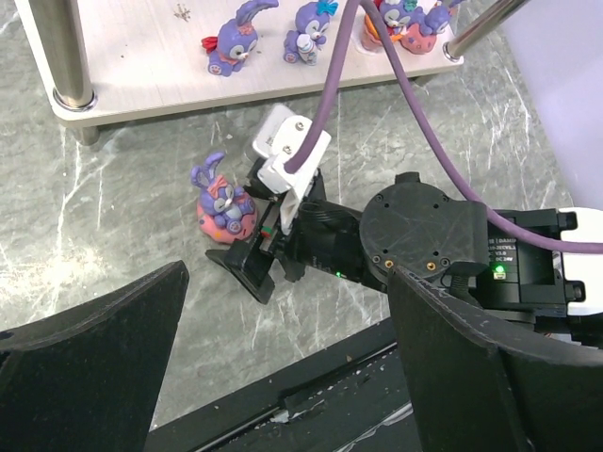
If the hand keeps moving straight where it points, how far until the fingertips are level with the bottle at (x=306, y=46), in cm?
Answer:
about 28.3 cm
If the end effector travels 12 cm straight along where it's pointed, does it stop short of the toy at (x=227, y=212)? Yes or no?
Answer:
yes
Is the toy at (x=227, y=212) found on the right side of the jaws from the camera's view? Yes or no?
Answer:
no
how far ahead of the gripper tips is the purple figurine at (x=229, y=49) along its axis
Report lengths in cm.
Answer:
about 23.5 cm
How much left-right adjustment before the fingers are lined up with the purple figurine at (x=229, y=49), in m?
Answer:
0.058 m left
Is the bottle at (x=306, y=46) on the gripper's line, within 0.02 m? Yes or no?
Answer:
no
